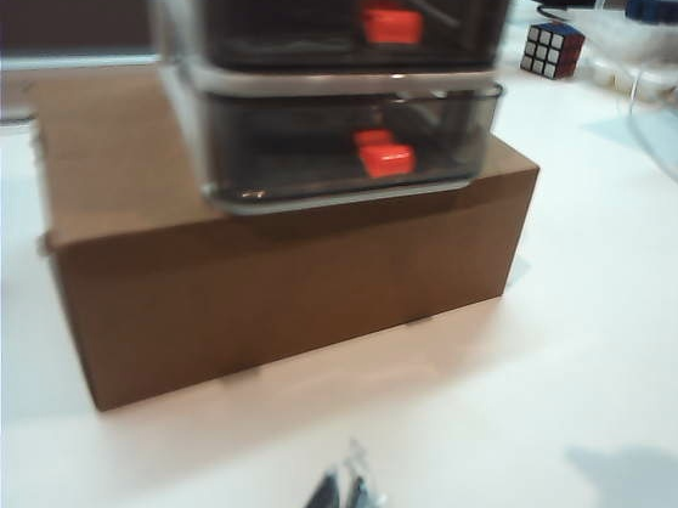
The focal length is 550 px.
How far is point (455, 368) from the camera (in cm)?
31.0
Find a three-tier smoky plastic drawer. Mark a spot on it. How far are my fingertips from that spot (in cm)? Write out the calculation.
Where the fingertips would meet: at (345, 497), depth ≈ 9.5 cm
Three-tier smoky plastic drawer: at (249, 26), depth ≈ 19.6 cm
Ahead = object depth - fingertip depth = 19.6 - 9.5 = 10.1 cm
Right of the fingertips ≈ -4.3 cm
Down from the fingertips ≈ -12.6 cm
Distance = sqrt(ahead^2 + right^2 + down^2) = sqrt(10.1^2 + (-4.3)^2 + (-12.6)^2) = 16.7 cm
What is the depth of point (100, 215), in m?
0.228
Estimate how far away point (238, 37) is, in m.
0.196
